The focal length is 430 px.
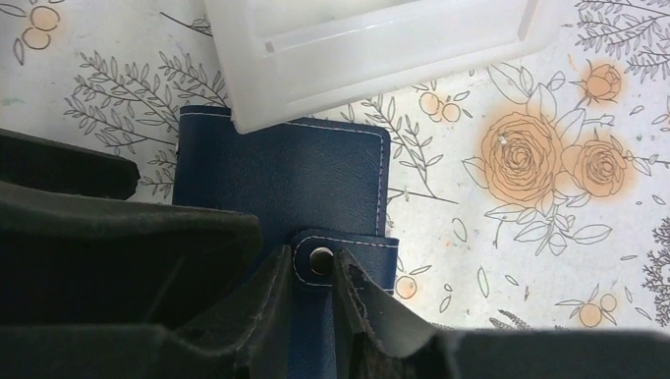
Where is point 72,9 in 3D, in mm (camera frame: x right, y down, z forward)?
(-96, -66, 151)

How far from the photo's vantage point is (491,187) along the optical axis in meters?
0.19

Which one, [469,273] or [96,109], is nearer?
[96,109]

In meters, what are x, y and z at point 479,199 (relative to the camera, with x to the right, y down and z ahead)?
(0.061, 0.005, 0.184)

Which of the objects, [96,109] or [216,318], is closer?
[216,318]

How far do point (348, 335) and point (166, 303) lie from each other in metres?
0.04

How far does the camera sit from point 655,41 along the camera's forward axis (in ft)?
0.69

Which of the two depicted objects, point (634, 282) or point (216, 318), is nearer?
point (216, 318)

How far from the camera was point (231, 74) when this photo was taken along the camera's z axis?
12.4 centimetres

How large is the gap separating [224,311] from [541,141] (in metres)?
0.16

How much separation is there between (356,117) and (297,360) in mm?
96

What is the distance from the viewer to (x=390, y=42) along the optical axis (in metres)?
0.14

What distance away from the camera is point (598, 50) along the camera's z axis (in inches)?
8.03

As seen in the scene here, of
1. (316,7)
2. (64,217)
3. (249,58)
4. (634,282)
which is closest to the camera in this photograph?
(64,217)

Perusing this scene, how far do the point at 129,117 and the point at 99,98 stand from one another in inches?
0.48

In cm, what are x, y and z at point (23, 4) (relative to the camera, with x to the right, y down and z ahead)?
(-11.2, -6.6, 14.8)

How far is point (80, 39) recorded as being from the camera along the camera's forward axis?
0.15m

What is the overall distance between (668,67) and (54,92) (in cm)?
27.0

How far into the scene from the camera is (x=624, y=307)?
0.20 m

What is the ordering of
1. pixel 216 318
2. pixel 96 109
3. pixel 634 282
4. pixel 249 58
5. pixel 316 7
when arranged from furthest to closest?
pixel 634 282 > pixel 316 7 > pixel 96 109 > pixel 249 58 > pixel 216 318

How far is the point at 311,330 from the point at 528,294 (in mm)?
99

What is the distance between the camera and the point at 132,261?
76 millimetres

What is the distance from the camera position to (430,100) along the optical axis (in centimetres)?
18.2
